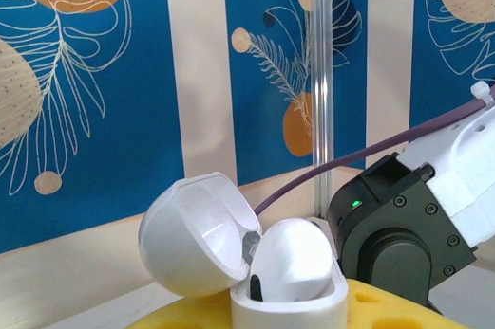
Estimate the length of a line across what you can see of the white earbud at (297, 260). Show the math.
Physical size ≈ 1.5 cm
Opposite edges: (252, 260), (333, 260)
Apparent size = 333 - 252 = 81 px
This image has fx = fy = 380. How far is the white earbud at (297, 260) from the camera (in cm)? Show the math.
Distance from the camera = focal length × physical size / apparent size = 380 × 1.5 / 81 = 7.0 cm
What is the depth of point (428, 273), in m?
0.185
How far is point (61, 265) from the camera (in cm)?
58.3
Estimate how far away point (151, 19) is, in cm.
63.6
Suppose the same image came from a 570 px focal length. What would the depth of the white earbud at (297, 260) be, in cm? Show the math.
Distance from the camera = focal length × physical size / apparent size = 570 × 1.5 / 81 = 10.6 cm
